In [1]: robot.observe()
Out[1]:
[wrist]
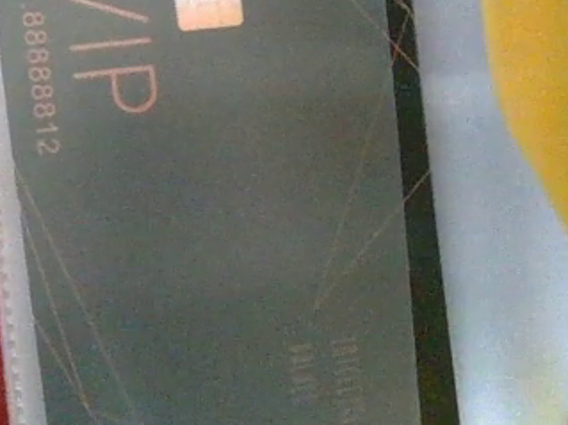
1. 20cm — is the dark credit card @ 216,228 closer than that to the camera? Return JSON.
{"answer": true}
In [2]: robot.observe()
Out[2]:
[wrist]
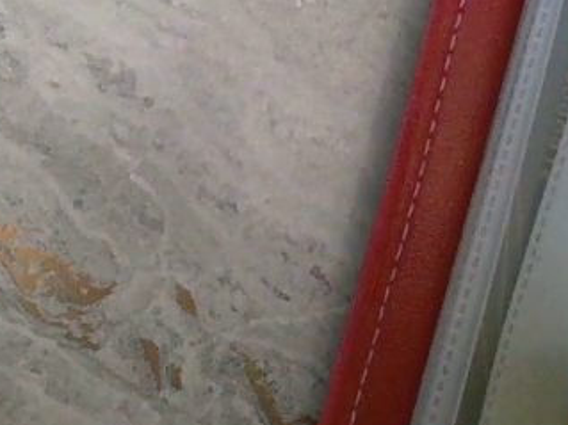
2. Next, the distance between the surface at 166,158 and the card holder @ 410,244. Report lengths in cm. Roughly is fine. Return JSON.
{"answer_cm": 4}
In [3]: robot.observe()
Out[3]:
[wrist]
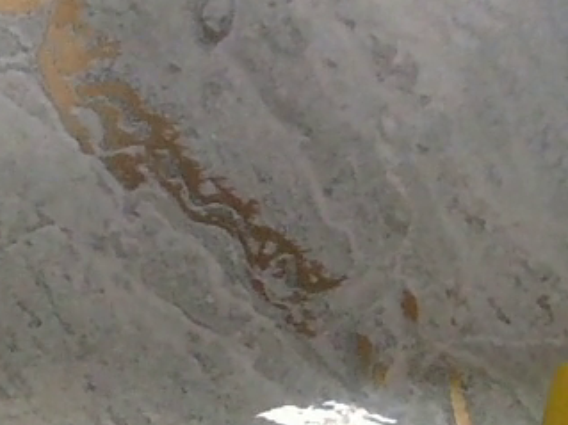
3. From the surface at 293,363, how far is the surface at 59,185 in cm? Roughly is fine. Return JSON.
{"answer_cm": 4}
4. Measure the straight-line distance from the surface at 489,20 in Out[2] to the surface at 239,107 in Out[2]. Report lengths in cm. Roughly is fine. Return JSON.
{"answer_cm": 4}
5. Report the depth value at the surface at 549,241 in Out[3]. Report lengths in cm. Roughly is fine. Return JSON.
{"answer_cm": 10}
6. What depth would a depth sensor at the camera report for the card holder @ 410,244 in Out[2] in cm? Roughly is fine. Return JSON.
{"answer_cm": 10}
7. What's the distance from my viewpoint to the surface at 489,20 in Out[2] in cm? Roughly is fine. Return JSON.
{"answer_cm": 10}
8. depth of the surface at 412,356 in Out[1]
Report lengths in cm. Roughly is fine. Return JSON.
{"answer_cm": 10}
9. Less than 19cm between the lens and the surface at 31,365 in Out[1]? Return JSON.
{"answer": true}
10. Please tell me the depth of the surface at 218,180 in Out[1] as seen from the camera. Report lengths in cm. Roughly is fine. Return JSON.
{"answer_cm": 9}
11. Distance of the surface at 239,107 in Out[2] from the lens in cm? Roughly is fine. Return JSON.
{"answer_cm": 10}
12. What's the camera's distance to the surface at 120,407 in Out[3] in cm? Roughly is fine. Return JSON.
{"answer_cm": 10}
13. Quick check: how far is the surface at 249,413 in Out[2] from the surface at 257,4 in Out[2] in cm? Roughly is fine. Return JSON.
{"answer_cm": 6}
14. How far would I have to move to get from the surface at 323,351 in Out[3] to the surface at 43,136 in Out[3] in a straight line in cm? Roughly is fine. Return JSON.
{"answer_cm": 5}
